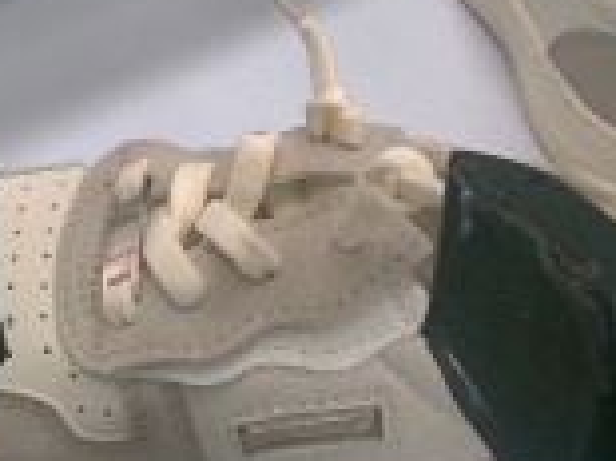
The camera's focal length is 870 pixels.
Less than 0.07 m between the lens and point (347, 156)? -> No
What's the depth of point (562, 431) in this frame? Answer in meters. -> Its depth is about 0.09 m.
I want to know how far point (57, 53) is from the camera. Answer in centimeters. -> Maybe 25 cm.
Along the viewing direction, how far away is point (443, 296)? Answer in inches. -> Roughly 5 in.
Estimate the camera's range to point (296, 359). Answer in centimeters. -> Approximately 15 cm.
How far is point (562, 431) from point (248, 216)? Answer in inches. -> Looks like 3 in.
